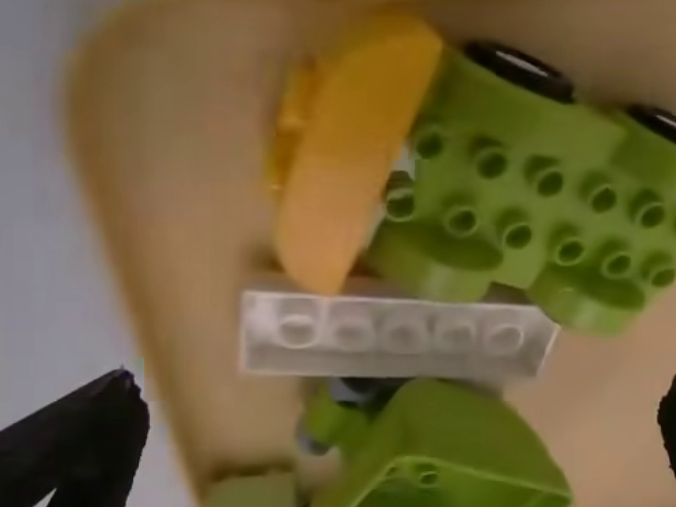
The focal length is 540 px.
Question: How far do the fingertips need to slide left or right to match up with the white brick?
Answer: 0.002 m to the left

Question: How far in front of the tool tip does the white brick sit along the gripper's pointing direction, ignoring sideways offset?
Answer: 0.060 m

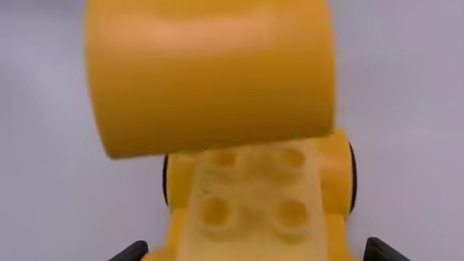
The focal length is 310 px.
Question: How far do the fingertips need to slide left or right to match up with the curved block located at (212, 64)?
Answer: 0.006 m to the left

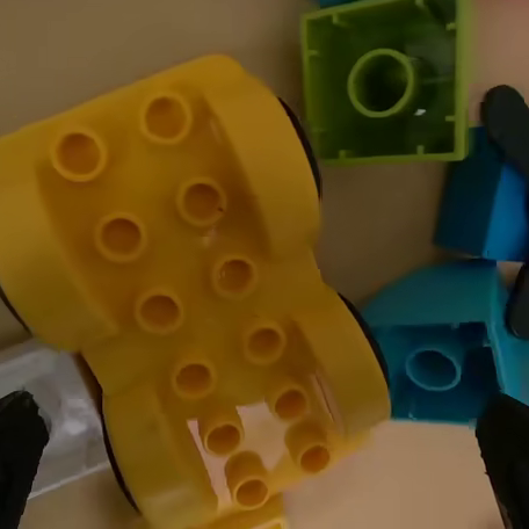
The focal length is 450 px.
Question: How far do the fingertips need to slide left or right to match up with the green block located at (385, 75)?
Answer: 0.027 m to the right

